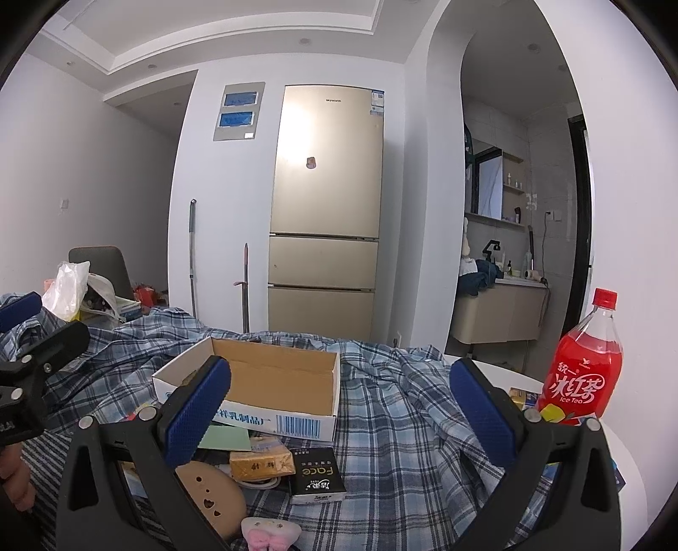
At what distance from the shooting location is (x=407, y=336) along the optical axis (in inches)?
58.16

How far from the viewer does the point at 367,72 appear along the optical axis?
150.6cm

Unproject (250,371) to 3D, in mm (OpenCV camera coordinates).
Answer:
(-149, 151, 407)

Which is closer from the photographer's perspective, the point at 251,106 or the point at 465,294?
the point at 465,294

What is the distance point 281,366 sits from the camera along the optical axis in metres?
0.437

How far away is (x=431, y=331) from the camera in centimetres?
141.1

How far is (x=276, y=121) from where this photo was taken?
154.5 cm

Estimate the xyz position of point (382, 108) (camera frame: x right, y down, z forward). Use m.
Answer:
(0.225, -0.895, 1.106)

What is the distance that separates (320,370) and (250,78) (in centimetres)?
210.3

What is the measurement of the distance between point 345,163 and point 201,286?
1.312m

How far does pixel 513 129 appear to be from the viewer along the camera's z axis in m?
1.594

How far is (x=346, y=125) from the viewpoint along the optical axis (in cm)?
111.8

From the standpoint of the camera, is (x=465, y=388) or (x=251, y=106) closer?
(x=465, y=388)

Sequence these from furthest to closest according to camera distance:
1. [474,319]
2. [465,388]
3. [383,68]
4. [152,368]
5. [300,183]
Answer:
[383,68], [474,319], [300,183], [152,368], [465,388]

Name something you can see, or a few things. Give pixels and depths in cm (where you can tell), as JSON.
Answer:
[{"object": "black Face box", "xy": [318, 474], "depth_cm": 19.2}, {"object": "red ice tea bottle", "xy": [584, 373]}, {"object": "blue plaid shirt", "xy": [403, 407], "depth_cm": 33.0}, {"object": "empty open cardboard box", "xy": [271, 381], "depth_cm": 38.7}, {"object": "yellow pack", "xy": [263, 462], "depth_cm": 16.6}]

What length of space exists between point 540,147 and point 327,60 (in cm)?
190.0

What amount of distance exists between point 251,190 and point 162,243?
242.4cm

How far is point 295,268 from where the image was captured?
123.3 centimetres
